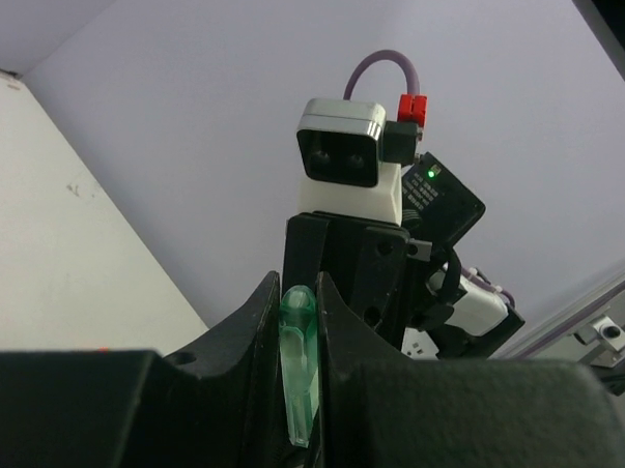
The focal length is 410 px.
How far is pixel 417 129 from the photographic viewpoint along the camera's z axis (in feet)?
0.648

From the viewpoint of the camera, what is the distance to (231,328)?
9.4cm

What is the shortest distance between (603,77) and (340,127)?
0.814 m

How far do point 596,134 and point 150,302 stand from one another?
2.873 ft

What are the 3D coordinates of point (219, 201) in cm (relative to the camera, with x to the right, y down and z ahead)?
(-18.9, -6.6, 82.1)

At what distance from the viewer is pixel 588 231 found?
30.52 inches

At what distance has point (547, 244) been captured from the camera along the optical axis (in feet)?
2.564

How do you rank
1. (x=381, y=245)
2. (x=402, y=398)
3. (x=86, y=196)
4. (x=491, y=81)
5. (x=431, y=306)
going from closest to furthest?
(x=402, y=398)
(x=381, y=245)
(x=431, y=306)
(x=86, y=196)
(x=491, y=81)

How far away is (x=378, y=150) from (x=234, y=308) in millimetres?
695

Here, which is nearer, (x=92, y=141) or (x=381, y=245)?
(x=381, y=245)

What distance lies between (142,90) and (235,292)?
0.448 meters

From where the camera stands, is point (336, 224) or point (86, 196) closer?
point (336, 224)

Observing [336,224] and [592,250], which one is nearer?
[336,224]

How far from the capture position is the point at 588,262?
78.0 centimetres

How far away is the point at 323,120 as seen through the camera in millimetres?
196

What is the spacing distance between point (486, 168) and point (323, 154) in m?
0.665

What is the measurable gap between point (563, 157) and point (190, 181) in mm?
734

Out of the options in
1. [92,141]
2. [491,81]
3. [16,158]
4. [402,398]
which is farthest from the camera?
[92,141]

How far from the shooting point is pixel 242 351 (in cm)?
7.8

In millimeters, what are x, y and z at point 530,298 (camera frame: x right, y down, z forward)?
(434, 129, 795)

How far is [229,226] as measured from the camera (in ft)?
2.703

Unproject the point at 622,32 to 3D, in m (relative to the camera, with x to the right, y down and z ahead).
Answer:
(2.334, -1.518, 2.986)

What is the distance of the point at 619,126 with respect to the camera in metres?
0.756
